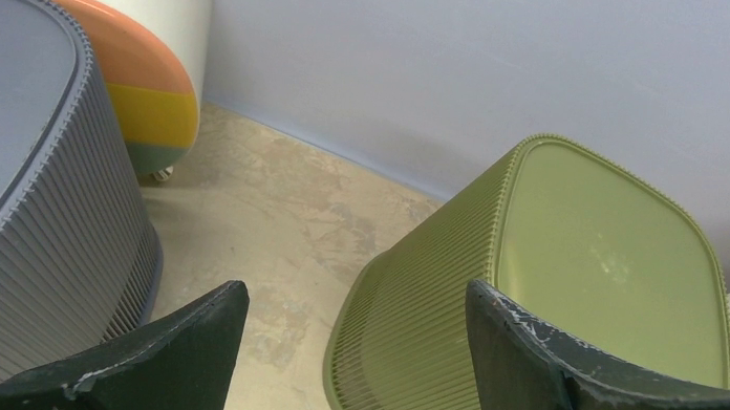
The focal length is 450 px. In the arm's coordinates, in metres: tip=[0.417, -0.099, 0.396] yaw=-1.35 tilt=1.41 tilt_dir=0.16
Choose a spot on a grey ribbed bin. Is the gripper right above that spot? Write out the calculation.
Grey ribbed bin: at (45, 249)
Going straight down, the gripper lands at: (301, 350)
Offset right in the image ≈ -0.131 m
Offset up in the image ≈ 0.048 m
Image right, in the arm's axes = (cos(yaw), sin(yaw)) = (cos(-1.35), sin(-1.35)) = (0.219, -0.976)
Image up, in the arm's axes = (-sin(yaw), cos(yaw)) = (0.976, 0.219)
Move = offset right * image right + offset up * image up = -0.131 * (0.219, -0.976) + 0.048 * (0.976, 0.219) = (0.018, 0.138) m
Goal = tip + move = (0.417, -0.099) + (0.018, 0.138) = (0.435, 0.039) m
Length of the move = sqrt(0.018^2 + 0.138^2) = 0.139 m
Lined up (within 0.02 m)? 0.139 >= 0.02, so no
